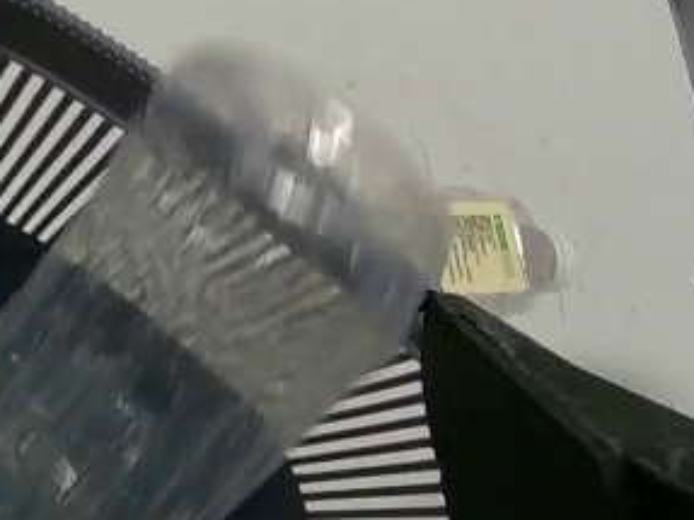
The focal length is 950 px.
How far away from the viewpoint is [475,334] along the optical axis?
0.13 metres

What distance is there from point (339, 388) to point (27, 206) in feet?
0.34

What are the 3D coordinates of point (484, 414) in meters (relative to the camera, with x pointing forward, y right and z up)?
(0.123, 0.016, -0.019)

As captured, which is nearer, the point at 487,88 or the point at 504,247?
the point at 504,247

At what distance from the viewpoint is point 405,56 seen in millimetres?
643

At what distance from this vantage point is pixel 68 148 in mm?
233

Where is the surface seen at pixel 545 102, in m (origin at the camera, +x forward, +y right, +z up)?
(0.701, 0.138, 0.113)

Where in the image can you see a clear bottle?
[206,318]

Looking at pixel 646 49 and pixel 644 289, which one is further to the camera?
pixel 646 49

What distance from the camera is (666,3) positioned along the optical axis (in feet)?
2.64

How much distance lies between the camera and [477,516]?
126 mm

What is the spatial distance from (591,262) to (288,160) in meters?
0.50

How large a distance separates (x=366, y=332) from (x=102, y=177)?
78 millimetres

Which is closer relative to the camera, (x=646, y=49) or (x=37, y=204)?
(x=37, y=204)

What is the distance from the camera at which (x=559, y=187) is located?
2.256ft

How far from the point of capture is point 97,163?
0.767 feet

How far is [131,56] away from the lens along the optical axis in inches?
8.15

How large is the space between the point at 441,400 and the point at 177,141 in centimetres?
10.5
